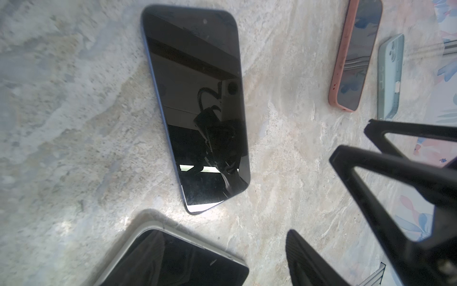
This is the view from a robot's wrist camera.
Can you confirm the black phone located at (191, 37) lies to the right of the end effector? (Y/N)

N

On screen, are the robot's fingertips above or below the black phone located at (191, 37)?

below

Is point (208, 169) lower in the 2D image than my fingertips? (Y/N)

N

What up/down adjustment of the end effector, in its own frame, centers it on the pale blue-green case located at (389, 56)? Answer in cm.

9.5 cm up

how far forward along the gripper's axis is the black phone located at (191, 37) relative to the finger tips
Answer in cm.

7.1 cm

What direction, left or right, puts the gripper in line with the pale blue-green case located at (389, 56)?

right

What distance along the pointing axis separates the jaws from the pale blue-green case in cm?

26.8 cm

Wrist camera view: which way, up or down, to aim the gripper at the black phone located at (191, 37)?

up

